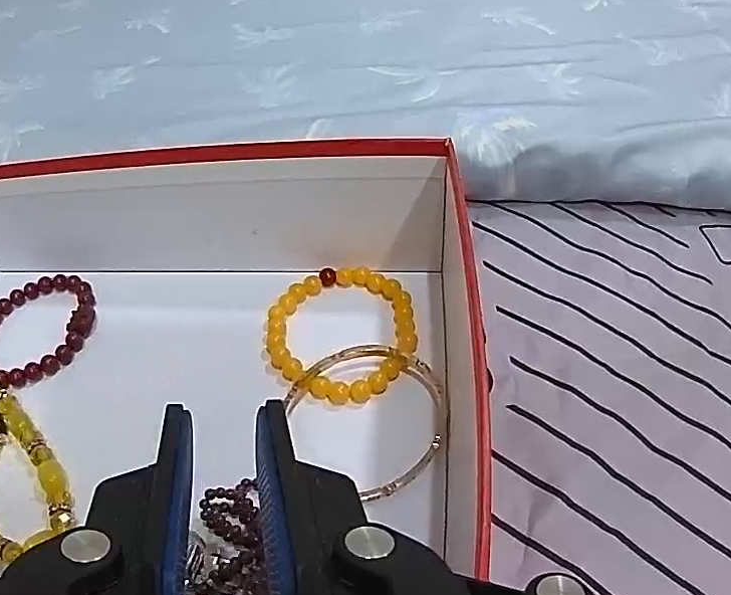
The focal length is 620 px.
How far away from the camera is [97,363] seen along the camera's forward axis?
240mm

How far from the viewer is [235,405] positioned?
0.226m

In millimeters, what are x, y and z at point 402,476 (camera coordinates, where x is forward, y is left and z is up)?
(202, -14, -59)

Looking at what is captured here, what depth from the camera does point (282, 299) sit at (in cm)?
25.6

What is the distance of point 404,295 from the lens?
255mm

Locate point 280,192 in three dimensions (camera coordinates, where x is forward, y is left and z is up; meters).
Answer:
(0.245, 0.033, 0.042)

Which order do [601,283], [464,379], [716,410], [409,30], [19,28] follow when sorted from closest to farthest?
[464,379], [716,410], [601,283], [409,30], [19,28]

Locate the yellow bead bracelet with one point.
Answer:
(343, 335)

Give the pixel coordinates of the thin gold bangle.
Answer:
[404, 465]

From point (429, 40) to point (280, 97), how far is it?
4.35 inches

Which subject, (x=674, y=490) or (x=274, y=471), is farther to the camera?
(x=674, y=490)

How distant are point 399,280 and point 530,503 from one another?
0.108m

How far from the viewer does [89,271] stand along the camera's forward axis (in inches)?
10.96

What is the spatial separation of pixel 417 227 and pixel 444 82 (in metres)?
0.112

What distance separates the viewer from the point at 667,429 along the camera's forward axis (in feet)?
0.681

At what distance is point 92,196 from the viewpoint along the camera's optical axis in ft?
0.818

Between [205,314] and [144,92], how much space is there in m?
0.161

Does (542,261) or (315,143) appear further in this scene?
(542,261)

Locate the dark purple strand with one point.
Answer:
(228, 516)

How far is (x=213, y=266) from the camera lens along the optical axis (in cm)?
27.3

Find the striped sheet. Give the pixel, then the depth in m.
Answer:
(720, 450), 0.199 m
